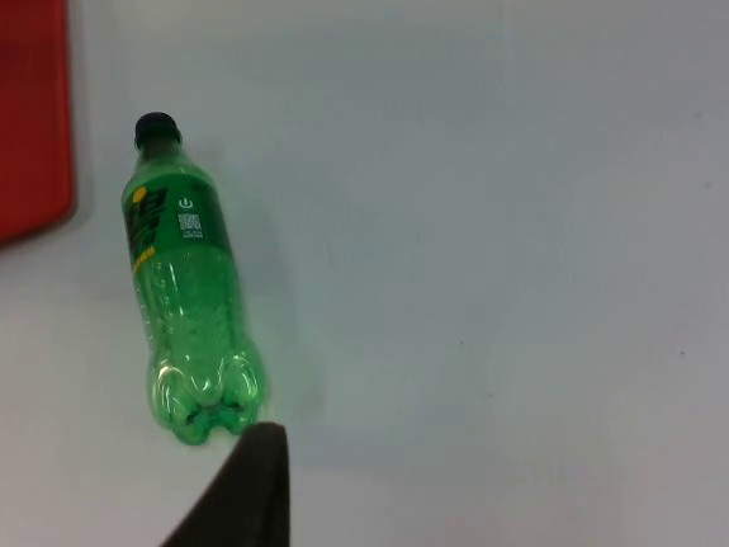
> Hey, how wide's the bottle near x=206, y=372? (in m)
0.057 meters
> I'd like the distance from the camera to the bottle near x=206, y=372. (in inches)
15.7 inches
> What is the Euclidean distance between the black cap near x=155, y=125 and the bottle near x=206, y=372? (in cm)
20.9 centimeters
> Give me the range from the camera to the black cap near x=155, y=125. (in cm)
53.2 centimeters
